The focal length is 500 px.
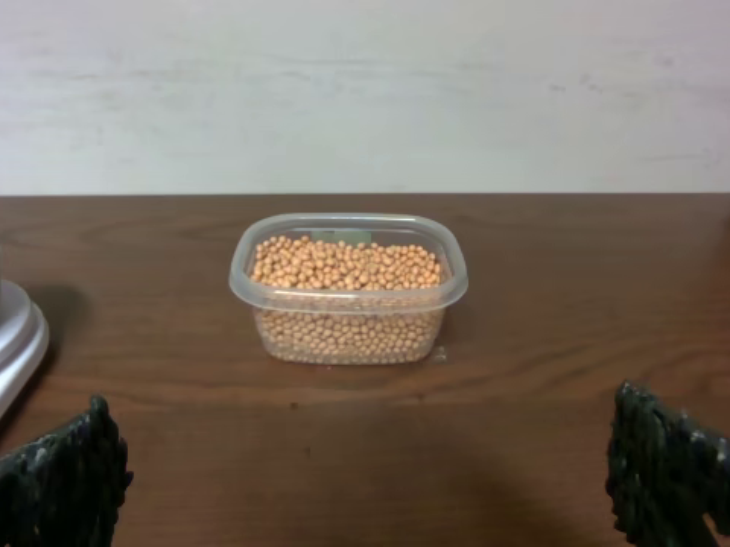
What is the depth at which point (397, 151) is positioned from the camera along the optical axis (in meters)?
0.58

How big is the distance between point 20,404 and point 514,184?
551 mm

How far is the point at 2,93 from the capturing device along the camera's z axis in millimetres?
511

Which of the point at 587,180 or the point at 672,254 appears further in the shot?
the point at 587,180

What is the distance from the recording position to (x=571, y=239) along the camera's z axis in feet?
1.73

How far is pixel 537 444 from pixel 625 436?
0.23 metres

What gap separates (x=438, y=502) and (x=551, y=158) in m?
0.47

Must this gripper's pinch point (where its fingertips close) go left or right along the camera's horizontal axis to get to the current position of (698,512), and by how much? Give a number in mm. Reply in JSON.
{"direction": "right", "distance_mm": 47}

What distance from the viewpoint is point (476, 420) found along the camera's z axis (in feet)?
1.03

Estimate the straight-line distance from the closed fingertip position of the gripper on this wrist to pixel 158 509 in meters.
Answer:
0.21

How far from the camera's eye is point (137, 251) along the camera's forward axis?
1.558ft

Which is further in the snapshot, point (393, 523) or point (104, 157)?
point (104, 157)

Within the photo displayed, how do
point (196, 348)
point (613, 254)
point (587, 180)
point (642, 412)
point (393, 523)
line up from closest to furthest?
point (642, 412)
point (393, 523)
point (196, 348)
point (613, 254)
point (587, 180)

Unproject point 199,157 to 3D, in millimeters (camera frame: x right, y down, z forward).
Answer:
(-192, -135, 567)

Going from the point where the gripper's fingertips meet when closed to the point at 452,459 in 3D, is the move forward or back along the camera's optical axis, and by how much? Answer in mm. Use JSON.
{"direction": "forward", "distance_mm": 191}

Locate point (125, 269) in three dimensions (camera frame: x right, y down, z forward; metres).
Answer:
(-0.219, -0.004, 0.445)

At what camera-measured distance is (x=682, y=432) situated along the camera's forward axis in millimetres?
75

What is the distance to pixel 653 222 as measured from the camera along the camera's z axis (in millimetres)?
567

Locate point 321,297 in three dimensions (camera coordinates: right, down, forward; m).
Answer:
(-0.027, 0.014, 0.303)

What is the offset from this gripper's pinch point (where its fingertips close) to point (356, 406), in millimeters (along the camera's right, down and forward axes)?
(-3, 51, 224)

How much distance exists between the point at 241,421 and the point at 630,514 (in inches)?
10.11

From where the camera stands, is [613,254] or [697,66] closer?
[613,254]

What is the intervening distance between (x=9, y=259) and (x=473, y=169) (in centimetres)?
50.6

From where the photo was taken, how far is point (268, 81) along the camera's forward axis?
53.0cm

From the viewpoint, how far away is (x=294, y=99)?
1.781 ft

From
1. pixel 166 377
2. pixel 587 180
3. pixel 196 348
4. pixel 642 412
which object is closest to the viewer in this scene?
pixel 642 412

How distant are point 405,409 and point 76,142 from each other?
18.88 inches
